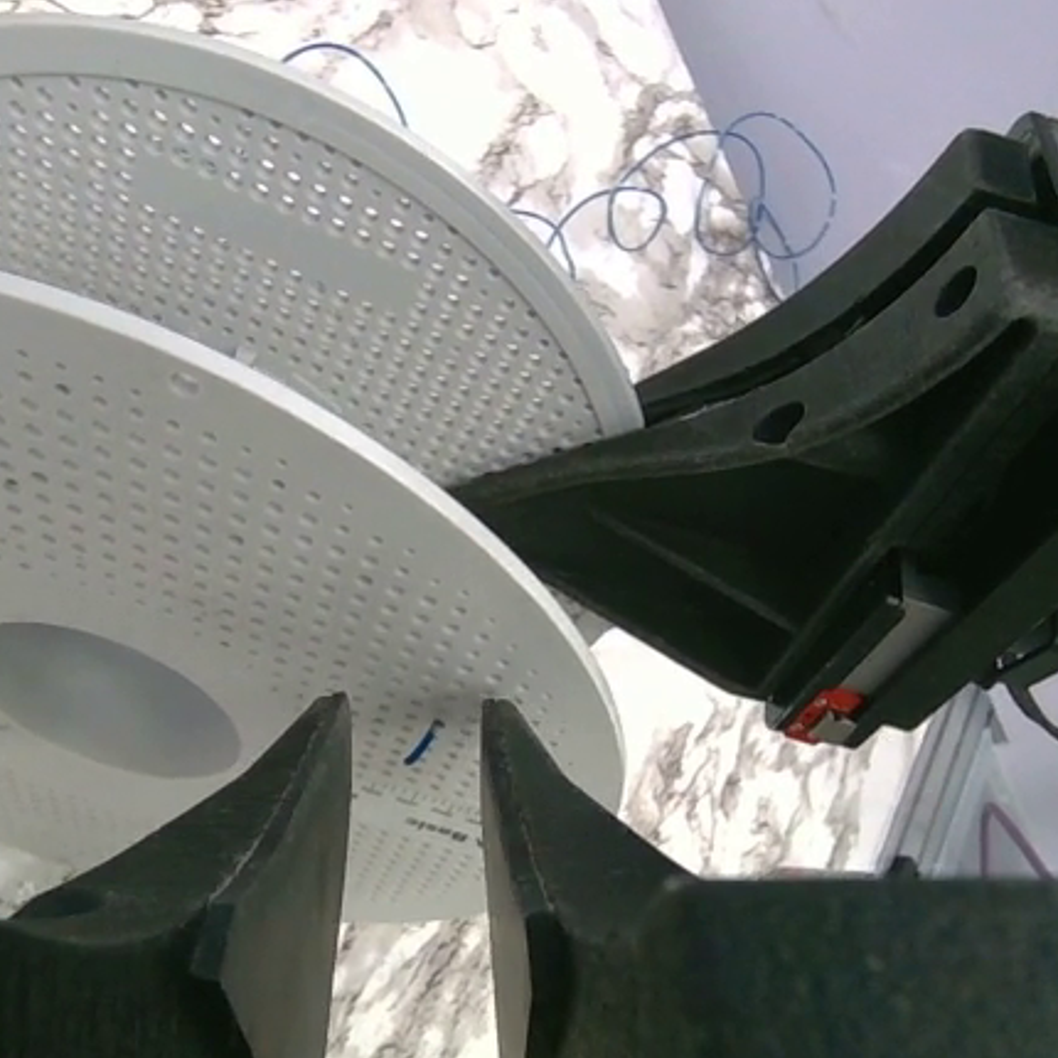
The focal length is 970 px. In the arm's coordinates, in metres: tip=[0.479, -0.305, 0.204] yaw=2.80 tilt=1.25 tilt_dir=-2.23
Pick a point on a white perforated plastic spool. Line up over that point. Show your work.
White perforated plastic spool: pixel (146, 168)
Going straight down, the gripper lands at: (189, 751)
Gap right in the image ≈ -0.040 m
Gap up in the image ≈ 0.092 m
Image right, in the arm's axes = (cos(yaw), sin(yaw)) = (cos(2.80), sin(2.80)) = (-0.942, 0.335)
Image up, in the arm's axes = (-sin(yaw), cos(yaw)) = (-0.335, -0.942)
Move = gap right * image right + gap up * image up = -0.040 * (-0.942, 0.335) + 0.092 * (-0.335, -0.942) = (0.007, -0.100) m
Goal = tip + move = (0.479, -0.305) + (0.007, -0.100) = (0.486, -0.405) m
Length of the move = sqrt(0.007^2 + (-0.100)^2) = 0.100 m
Lined up before the move (within 0.02 m)? 0.100 >= 0.02, so no
